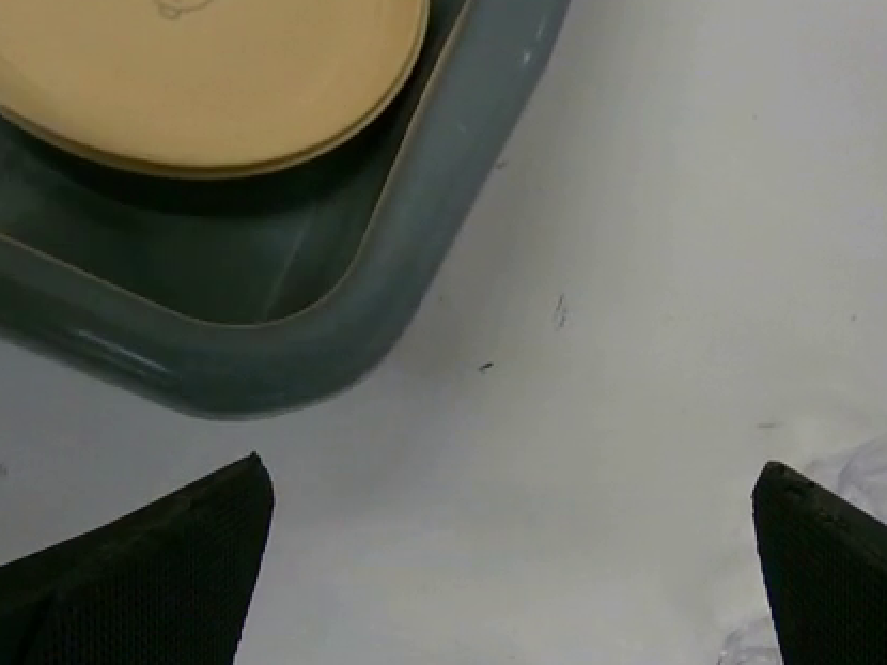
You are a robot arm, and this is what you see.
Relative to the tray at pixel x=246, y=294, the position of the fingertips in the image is lower.
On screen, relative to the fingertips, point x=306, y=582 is lower.
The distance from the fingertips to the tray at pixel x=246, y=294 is 22.2 centimeters.
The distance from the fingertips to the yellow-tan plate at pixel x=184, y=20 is 27.1 centimeters.
